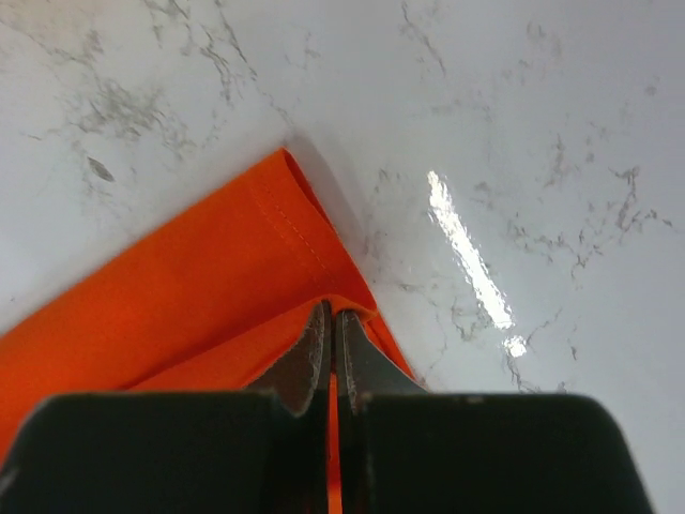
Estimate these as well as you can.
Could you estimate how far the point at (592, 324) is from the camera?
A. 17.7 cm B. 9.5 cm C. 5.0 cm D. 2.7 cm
A

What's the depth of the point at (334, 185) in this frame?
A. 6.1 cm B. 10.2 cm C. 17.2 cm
C

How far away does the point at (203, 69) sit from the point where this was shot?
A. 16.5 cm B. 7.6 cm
A

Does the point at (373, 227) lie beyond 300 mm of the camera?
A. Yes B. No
B

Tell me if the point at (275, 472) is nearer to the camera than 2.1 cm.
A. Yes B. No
B

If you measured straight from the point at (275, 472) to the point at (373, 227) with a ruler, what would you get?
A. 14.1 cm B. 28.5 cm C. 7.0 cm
A

